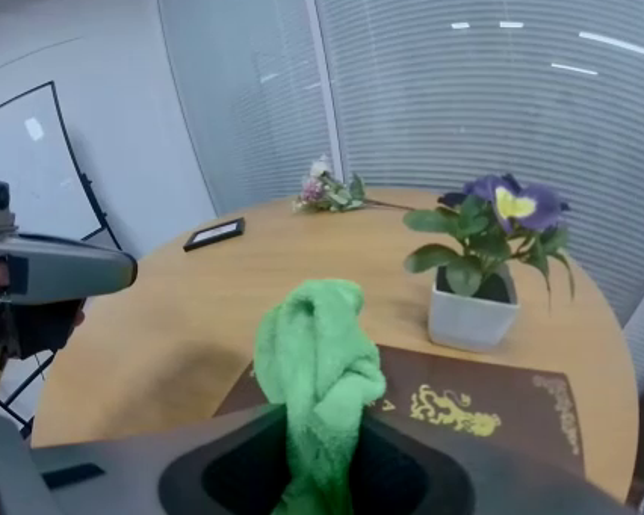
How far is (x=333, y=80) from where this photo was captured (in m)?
0.69

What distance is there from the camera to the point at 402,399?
0.11 m

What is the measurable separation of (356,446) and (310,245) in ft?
1.19

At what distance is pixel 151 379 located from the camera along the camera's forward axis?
0.648ft

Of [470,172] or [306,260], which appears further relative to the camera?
[470,172]

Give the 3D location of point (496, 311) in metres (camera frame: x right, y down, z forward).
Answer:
(0.125, 0.035, 0.136)

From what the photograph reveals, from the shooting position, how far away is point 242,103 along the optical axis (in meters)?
0.94

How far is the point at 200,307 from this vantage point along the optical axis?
12.01 inches

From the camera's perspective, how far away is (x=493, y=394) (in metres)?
0.10

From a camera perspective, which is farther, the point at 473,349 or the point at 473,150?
the point at 473,150

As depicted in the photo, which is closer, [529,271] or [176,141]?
[529,271]

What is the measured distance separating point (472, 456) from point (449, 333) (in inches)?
5.53

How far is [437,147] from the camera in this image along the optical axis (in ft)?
1.98

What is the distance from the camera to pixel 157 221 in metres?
1.31

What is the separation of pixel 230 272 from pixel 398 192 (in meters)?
0.51

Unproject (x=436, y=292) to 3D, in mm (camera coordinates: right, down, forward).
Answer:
(85, 24, 158)

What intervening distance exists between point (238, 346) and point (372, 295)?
6.53 inches

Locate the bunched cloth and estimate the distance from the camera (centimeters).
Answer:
[313, 357], 9.5 centimeters
